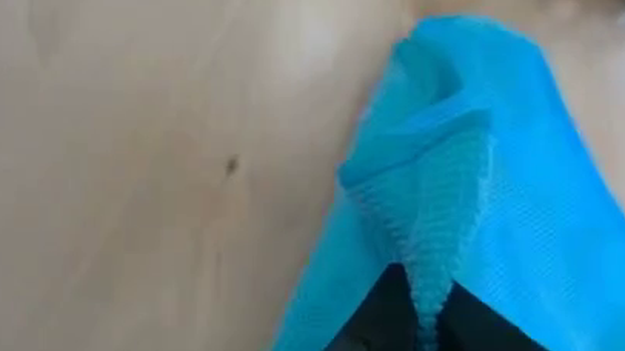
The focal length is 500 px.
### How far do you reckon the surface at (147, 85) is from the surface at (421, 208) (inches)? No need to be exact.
That's roughly 3 in.

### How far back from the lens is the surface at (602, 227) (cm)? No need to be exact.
21 cm.

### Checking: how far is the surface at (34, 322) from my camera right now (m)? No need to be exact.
That's 0.10 m.

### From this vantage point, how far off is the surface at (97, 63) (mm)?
Maybe 130 mm.

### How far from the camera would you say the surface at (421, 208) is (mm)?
125 mm or so.

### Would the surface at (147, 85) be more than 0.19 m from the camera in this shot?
No

